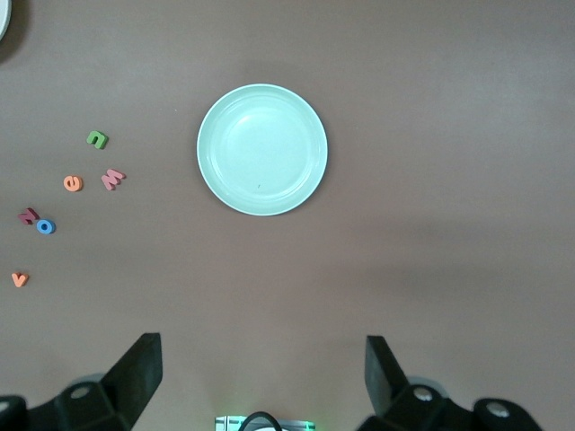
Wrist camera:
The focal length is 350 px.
What's the offset between my fingertips and the blue plate at (262, 141), per axis of my own frame? No need to be exact.

Left by 3 centimeters, up by 13 centimeters, forward by 40 centimeters

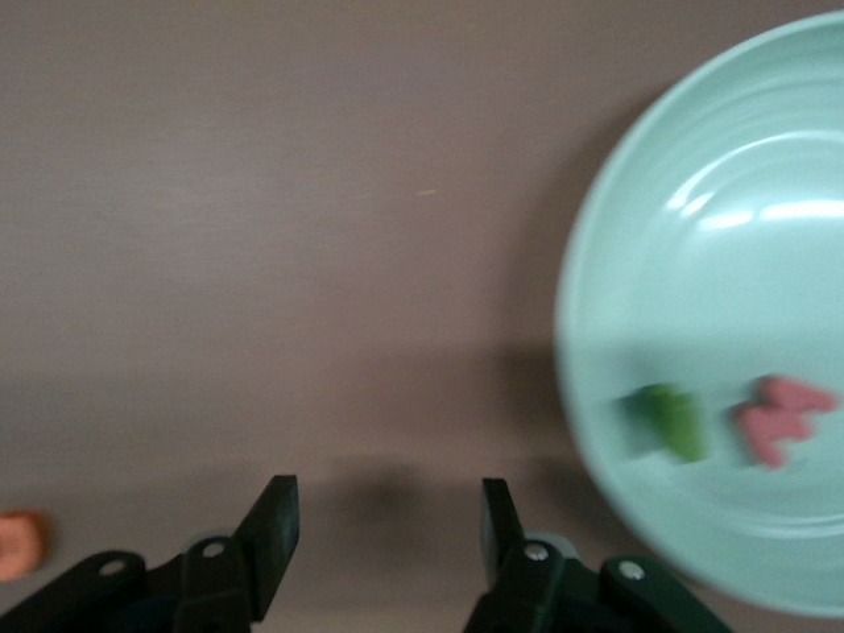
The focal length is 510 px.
What's the offset between my fingertips and the green plate at (702, 280), per axis of my own frame? No need to be exact.

Right by 11 centimeters, up by 7 centimeters, forward by 3 centimeters

